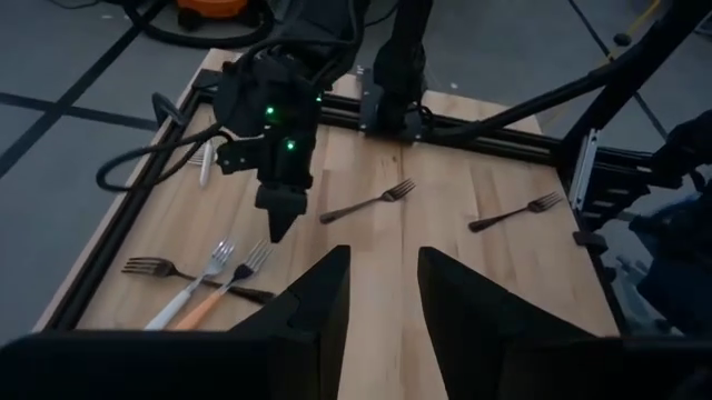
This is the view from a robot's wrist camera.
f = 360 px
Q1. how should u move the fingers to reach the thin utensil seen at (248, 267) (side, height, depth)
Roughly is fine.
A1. Left by 0.16 m; down by 0.20 m; forward by 0.34 m.

